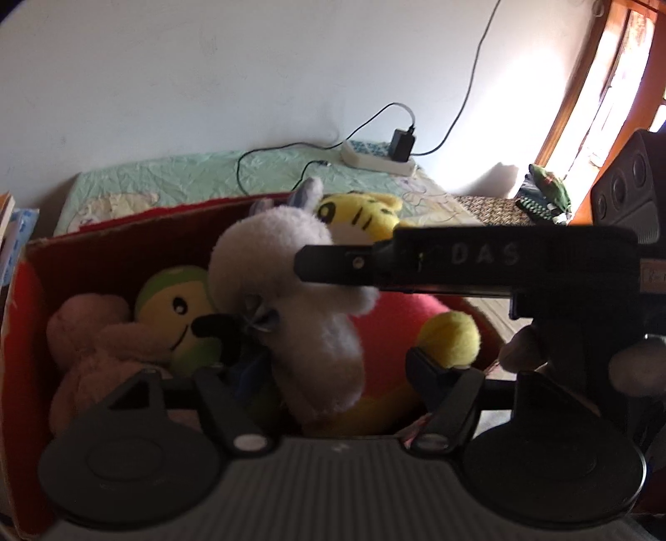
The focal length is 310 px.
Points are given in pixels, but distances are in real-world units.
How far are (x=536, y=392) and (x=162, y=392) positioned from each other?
0.378 ft

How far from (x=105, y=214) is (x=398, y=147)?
0.562m

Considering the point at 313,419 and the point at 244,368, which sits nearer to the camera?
the point at 244,368

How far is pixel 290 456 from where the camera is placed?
2.18 inches

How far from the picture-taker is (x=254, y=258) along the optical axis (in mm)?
145

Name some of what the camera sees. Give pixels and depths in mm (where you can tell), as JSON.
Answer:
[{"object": "box", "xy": [25, 333]}, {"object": "rabbit", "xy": [291, 291], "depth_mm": 144}, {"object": "pale pink plush", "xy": [92, 346], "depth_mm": 128}, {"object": "power strip", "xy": [375, 160], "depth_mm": 624}]

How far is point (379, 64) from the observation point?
1.911 feet

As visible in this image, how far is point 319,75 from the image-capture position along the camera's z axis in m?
0.546

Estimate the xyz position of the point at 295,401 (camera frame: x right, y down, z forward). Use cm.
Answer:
(-2.5, 6.4, 14.8)

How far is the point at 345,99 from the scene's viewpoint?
0.615m

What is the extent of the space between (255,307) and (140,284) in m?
0.128

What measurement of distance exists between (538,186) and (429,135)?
0.590 m

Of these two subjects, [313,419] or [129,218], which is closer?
[313,419]

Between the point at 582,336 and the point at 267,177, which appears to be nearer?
the point at 582,336

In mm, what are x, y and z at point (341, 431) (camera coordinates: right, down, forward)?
(-1, 86, 157)

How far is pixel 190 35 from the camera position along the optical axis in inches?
14.09

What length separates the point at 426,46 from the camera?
589mm

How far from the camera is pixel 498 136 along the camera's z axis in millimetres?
965
